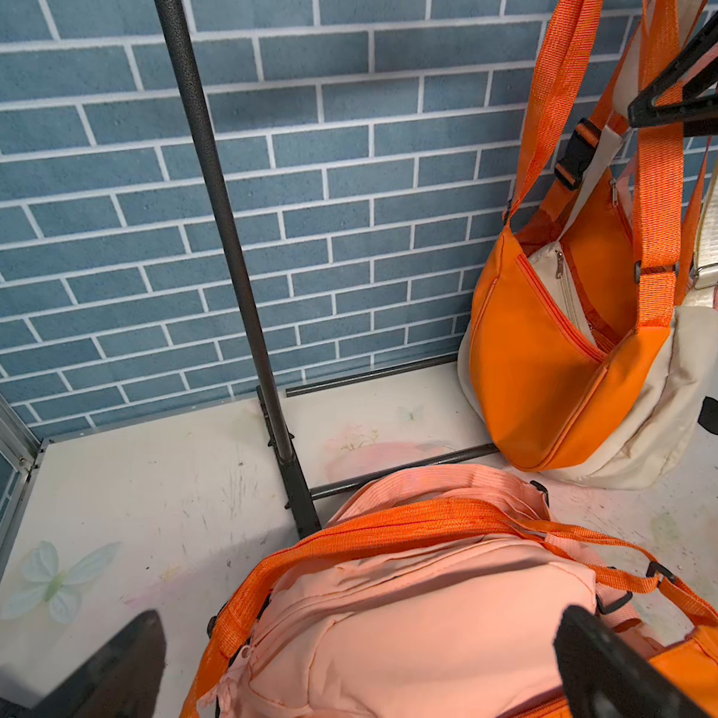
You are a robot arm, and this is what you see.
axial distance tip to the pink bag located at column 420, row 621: 10.6cm
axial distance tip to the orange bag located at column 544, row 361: 36.4cm
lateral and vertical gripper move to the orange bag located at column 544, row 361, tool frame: Right 21.4cm, down 10.0cm
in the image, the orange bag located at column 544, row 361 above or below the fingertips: Above
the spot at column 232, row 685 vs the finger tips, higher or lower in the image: Lower
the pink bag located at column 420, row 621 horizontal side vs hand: Right
